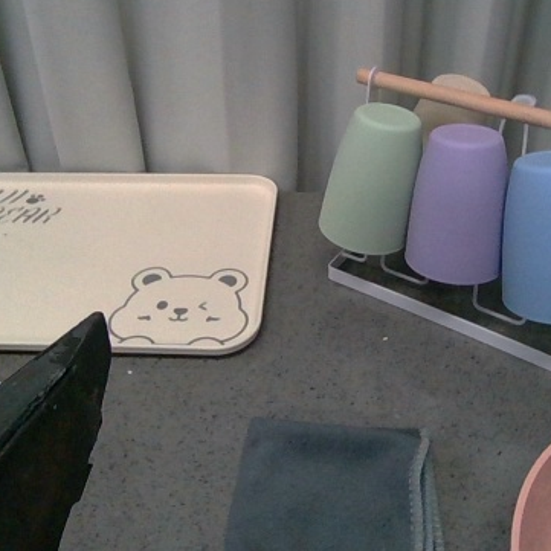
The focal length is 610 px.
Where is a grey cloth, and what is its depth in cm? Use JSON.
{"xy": [319, 486], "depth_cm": 36.4}
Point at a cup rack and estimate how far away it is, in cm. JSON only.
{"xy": [475, 313], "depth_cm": 49.1}
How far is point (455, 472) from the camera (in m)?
0.383
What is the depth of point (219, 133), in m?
0.662
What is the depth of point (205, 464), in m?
0.391
